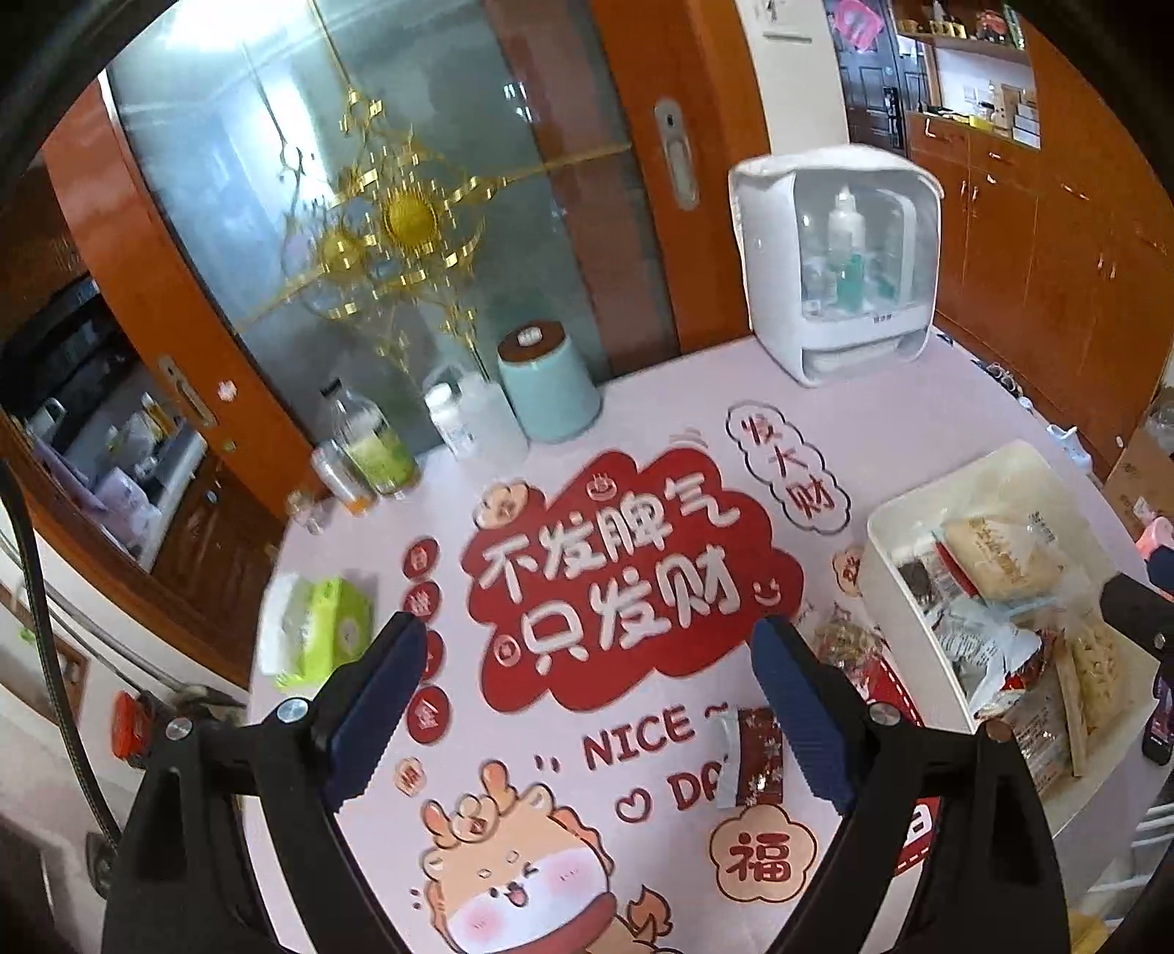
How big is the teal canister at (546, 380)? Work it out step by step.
True size ≈ 15.8 cm
Edge pixels: (520, 328), (574, 436)
Size in the image = √((574 − 520)² + (436 − 328)²) = 121 px
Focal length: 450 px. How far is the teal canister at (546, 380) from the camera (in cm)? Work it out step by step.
Distance from the camera = focal length × true size ÷ size in the image = 450 × 15.8 ÷ 121 = 58.8 cm
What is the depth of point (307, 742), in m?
0.06
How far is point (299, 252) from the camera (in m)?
0.44
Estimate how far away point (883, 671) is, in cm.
30.4
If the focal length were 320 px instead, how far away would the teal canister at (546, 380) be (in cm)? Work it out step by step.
Distance from the camera = focal length × true size ÷ size in the image = 320 × 15.8 ÷ 121 = 41.8 cm
